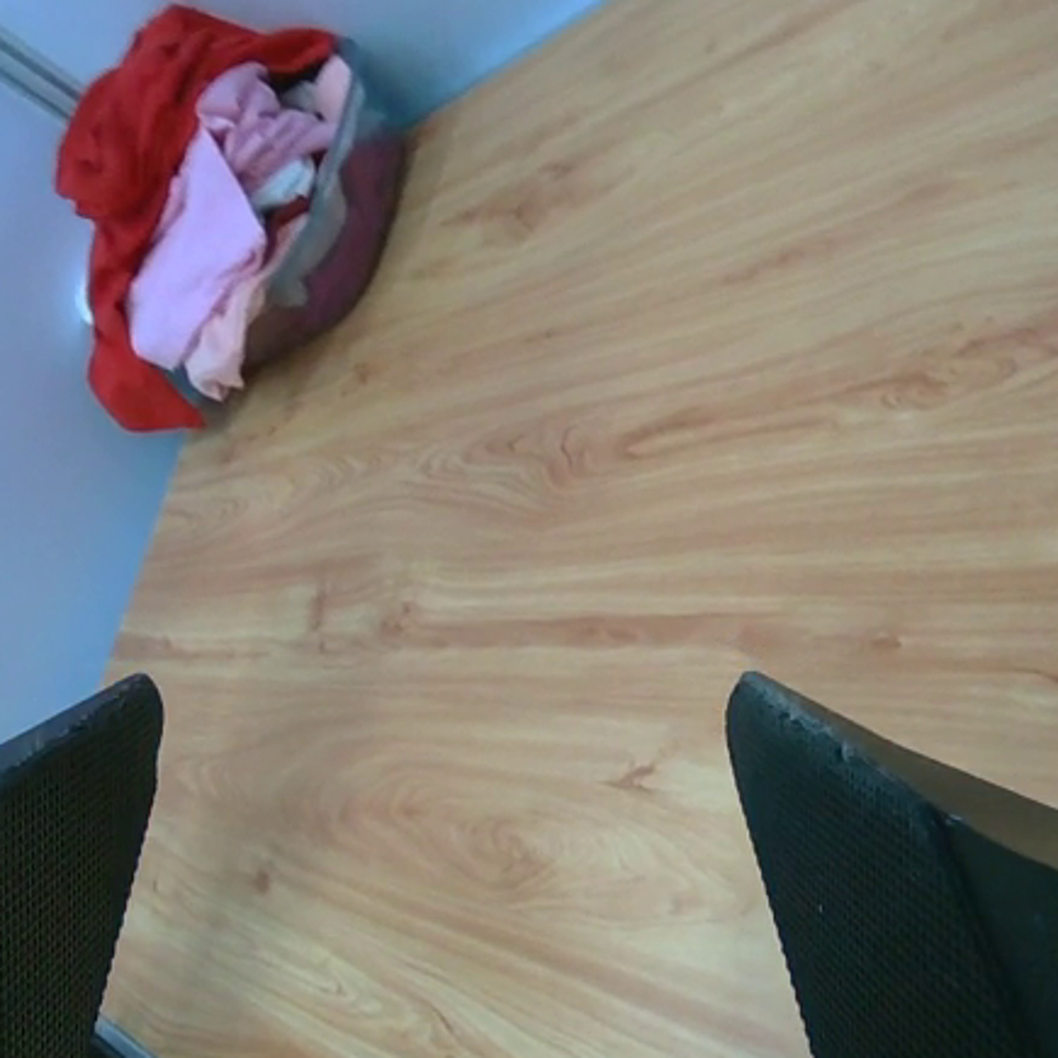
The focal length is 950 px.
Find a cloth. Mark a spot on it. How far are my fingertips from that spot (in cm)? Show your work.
Where the fingertips would meet: pixel (447, 708), depth ≈ 14.9 cm
Cloth: pixel (207, 249), depth ≈ 66.4 cm
Ahead = object depth - fingertip depth = 66.4 - 14.9 = 51.5 cm
Right of the fingertips ≈ -17.3 cm
Down from the fingertips ≈ -25.4 cm
Distance = sqrt(ahead^2 + right^2 + down^2) = sqrt(51.5^2 + (-17.3)^2 + (-25.4)^2) = 60.0 cm
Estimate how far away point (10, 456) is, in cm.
84.0
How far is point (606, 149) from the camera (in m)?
0.553
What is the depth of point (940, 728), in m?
0.298
